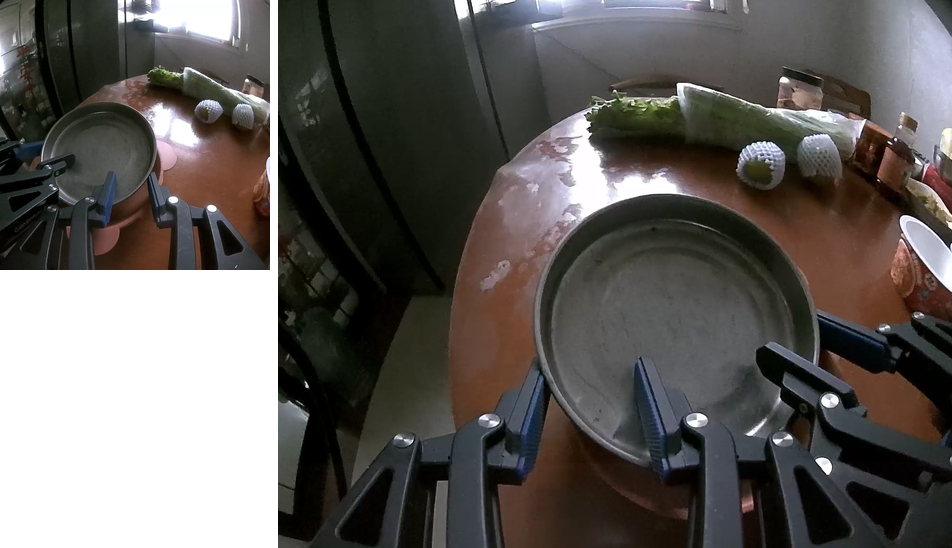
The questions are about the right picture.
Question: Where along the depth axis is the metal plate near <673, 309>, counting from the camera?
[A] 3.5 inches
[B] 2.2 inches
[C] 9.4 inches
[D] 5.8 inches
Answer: D

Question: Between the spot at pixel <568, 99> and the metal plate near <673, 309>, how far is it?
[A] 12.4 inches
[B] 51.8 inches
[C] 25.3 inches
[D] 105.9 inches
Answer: B

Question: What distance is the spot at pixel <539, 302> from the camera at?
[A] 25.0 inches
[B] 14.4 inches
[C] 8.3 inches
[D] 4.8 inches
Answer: D

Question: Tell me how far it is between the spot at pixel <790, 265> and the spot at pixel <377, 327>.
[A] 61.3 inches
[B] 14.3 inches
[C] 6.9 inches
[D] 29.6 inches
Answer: A

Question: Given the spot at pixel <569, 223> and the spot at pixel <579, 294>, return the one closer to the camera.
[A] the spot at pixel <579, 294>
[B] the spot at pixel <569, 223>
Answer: A

